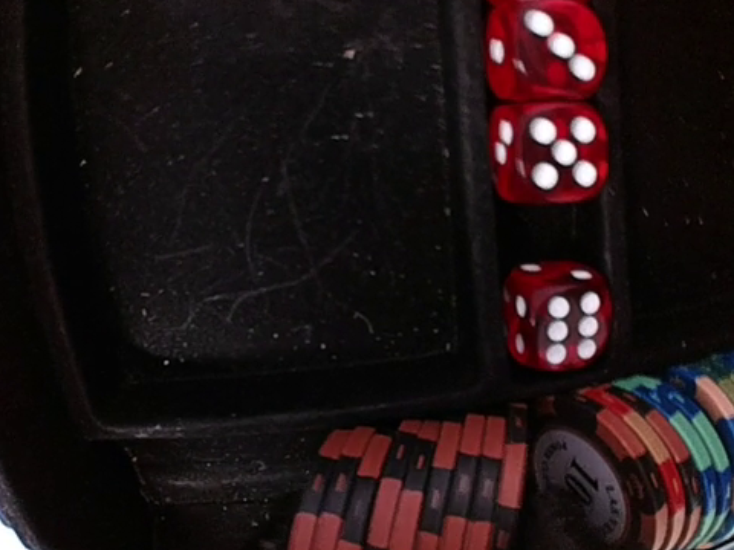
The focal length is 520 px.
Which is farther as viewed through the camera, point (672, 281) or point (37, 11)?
point (672, 281)

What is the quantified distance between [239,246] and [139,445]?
1.91 inches

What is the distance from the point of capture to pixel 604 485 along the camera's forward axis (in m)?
0.07

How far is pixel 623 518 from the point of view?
0.235 ft

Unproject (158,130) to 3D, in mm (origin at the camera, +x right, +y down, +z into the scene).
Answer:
(-36, -24, 82)

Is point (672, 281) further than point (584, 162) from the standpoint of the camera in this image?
Yes

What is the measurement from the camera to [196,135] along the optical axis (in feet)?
0.27

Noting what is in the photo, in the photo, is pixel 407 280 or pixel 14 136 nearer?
pixel 14 136

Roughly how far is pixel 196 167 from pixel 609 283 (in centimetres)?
7.4

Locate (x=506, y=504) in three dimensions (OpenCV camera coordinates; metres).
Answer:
(0.021, 0.036, 0.073)

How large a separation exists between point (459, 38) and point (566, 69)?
0.02 meters

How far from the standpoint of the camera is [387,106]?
0.08 metres

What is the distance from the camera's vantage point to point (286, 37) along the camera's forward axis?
79mm

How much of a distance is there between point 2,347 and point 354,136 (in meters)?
0.07

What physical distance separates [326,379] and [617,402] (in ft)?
0.17

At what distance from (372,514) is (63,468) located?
0.176ft

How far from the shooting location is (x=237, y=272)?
9.0 cm

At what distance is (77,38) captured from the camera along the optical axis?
0.248ft

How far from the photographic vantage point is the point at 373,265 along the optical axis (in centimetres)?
9.1

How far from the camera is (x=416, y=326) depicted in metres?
0.10

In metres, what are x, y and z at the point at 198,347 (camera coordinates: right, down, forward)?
(-0.032, 0.014, 0.094)
